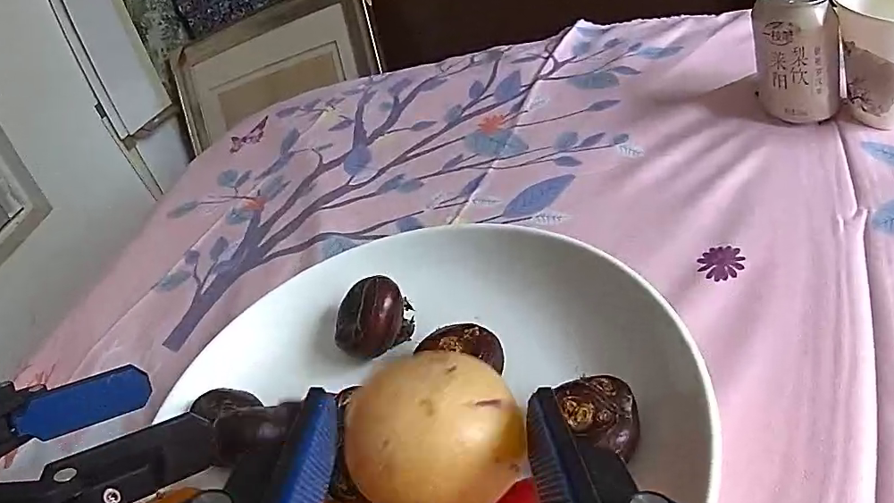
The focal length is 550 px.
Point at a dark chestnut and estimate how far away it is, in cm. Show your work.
Pixel: (372, 318)
Edges: (352, 285), (387, 349)
Apparent span = √((387 - 352)² + (349 - 285)²) = 73 px
Real span ≈ 3.7 cm
Distance = focal length × real span / apparent span = 550 × 3.7 / 73 = 27.9 cm
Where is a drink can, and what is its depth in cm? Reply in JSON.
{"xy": [794, 20], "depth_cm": 27.2}
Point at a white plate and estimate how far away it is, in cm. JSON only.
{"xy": [565, 310], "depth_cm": 24.6}
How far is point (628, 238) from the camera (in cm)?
29.3
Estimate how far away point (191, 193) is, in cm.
57.5
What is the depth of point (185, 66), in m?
1.377
